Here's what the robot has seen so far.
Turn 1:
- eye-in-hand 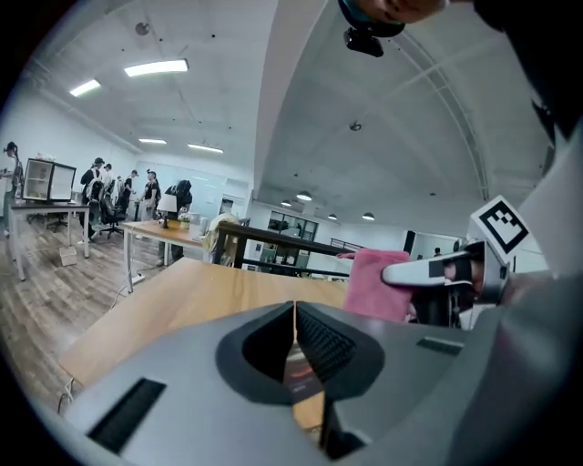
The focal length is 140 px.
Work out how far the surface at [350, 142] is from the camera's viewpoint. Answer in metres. It's roughly 2.81 m from the lens.
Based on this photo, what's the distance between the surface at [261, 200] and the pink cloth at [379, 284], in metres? It comes to 7.27 m.
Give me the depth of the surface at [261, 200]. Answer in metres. 7.00 m, roughly.
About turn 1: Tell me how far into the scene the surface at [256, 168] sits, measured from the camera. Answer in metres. Around 2.99 m.
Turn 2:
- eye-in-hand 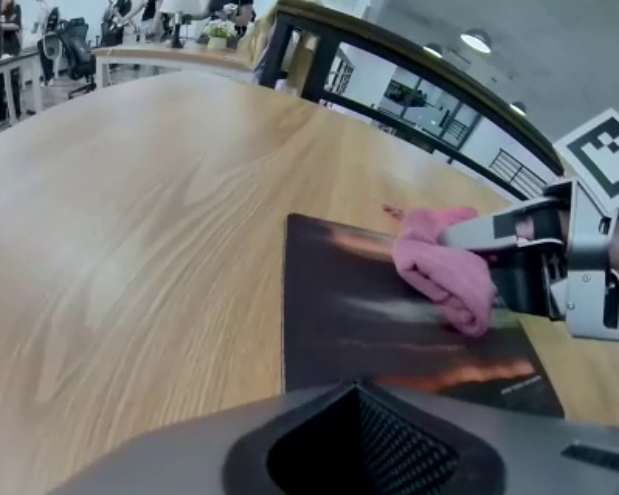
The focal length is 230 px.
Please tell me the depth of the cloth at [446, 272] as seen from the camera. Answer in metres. Approximately 0.14 m.
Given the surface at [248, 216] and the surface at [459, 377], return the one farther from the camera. the surface at [248, 216]
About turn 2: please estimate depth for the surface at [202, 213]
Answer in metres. Approximately 0.16 m.
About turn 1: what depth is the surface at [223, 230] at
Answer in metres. The camera is 0.87 m from the surface at [223, 230].
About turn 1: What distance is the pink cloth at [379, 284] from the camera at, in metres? I'd say 0.16 m.
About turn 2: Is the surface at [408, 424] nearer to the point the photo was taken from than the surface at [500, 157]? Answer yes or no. yes
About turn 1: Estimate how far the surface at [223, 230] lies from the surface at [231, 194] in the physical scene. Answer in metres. Around 4.87 m.
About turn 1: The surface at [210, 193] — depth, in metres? Roughly 4.64 m.
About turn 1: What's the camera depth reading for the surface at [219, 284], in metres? I'd say 0.58 m.
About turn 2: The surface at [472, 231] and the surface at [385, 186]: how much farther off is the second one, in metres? Approximately 0.13 m.
